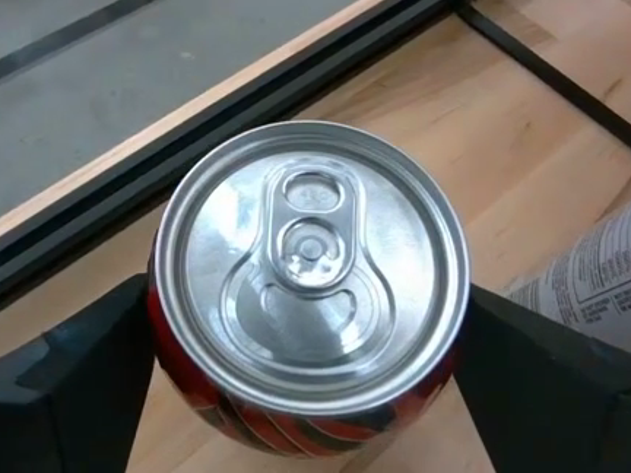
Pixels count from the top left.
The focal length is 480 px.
**Question:** Could you estimate how far the red can at 313,269 is from the camera (cm)? Roughly is fine. Answer in JSON.
**Answer:** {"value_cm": 8}

**Question:** Based on the wrist camera, what up or down move of the end effector aligns it with the red can at 313,269 (cm)? Roughly is fine. Answer in JSON. Use signs: + is down.
**Answer:** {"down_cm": -2}

